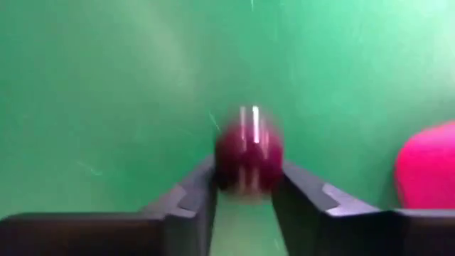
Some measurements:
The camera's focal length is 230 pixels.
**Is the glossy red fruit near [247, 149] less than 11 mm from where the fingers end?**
nope

